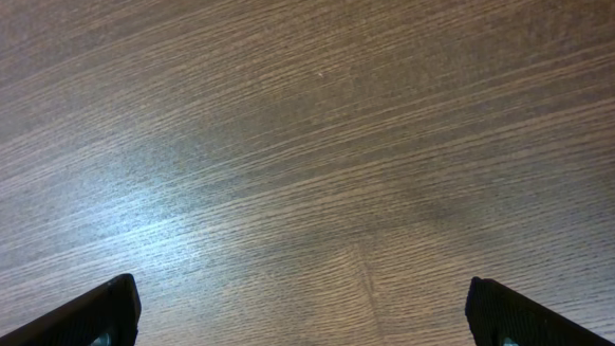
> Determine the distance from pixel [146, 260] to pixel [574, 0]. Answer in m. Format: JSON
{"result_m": 0.300}
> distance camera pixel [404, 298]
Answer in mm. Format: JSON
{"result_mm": 197}
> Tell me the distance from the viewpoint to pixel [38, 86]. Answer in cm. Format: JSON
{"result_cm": 25.4}
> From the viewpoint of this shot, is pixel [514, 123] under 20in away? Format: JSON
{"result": true}
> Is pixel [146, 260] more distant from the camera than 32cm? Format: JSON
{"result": false}
